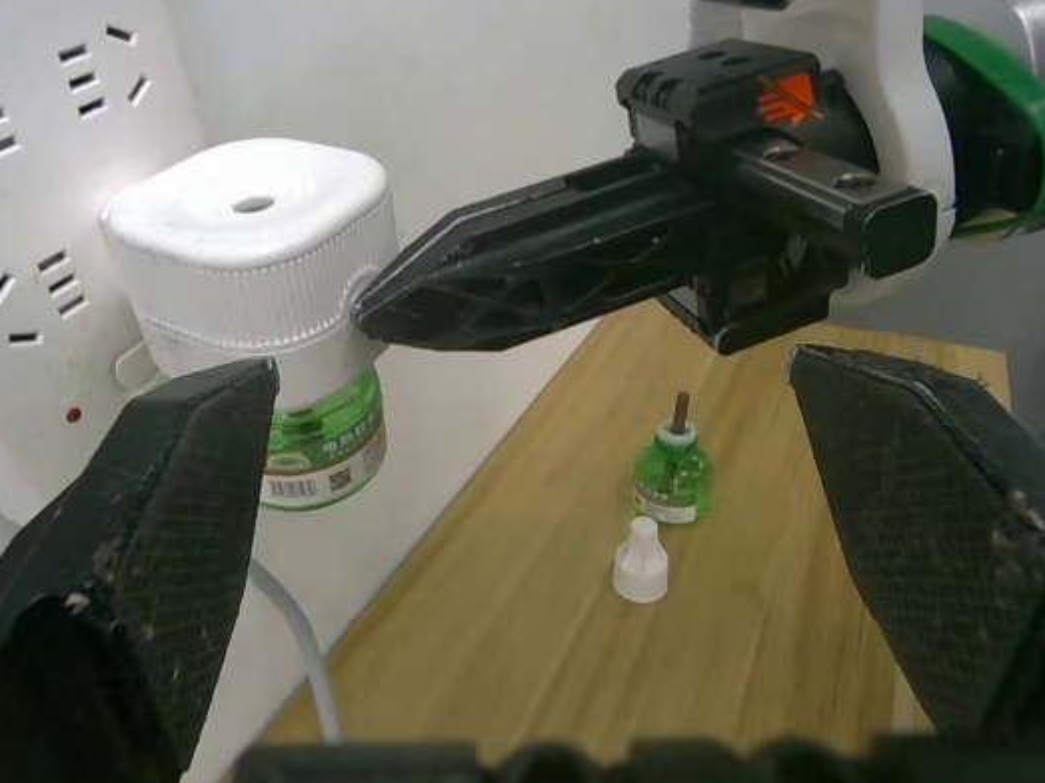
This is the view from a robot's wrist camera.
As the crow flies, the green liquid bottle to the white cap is 26.2cm.
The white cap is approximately 2.6cm in width.
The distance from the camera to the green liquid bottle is 17.4cm.
